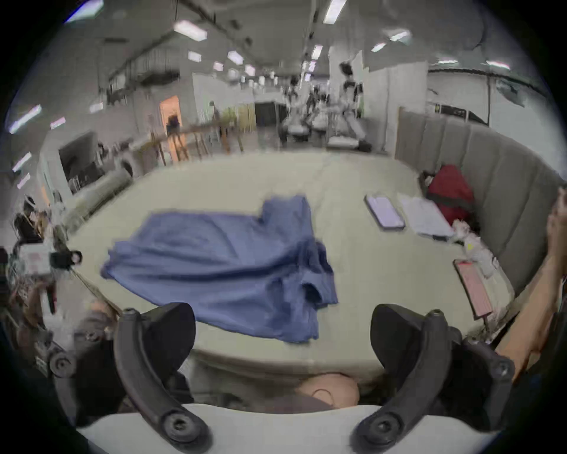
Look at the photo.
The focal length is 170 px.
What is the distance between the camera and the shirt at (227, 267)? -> 30.0 cm
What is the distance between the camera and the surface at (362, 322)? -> 21.7 cm
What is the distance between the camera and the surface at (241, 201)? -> 53.3 cm
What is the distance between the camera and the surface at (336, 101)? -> 175.9 cm
